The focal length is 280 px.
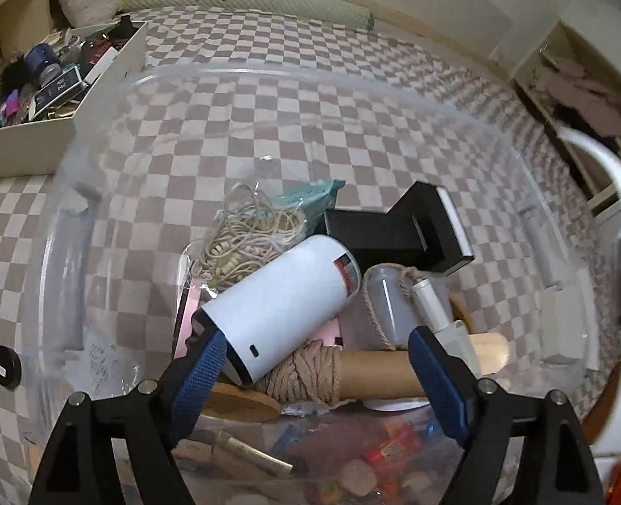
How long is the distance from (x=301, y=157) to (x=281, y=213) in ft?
0.589

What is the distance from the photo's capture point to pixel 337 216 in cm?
23.3

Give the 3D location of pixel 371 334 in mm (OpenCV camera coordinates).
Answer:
(48, 65, 208)

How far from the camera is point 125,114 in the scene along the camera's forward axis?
34.1 centimetres

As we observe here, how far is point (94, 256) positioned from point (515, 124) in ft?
3.624

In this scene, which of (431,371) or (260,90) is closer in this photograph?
(431,371)

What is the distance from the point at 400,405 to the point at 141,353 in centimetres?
25.8

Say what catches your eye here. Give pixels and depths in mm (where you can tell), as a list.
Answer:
- clear tub [362,465]
- bed [362,68]: 537 mm
- rope spool [318,376]

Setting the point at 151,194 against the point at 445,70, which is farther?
the point at 445,70

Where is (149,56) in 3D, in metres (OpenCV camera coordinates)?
(-0.362, -0.441, 0.417)

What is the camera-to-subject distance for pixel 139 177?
1.029 ft

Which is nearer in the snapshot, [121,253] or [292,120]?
[121,253]

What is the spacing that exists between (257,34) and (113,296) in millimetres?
666

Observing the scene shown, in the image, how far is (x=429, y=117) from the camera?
1.687 ft

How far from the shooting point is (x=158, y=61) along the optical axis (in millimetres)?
414

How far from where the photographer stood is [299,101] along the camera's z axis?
432mm

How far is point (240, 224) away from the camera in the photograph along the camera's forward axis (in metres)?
0.219

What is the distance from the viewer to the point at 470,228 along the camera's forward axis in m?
0.405
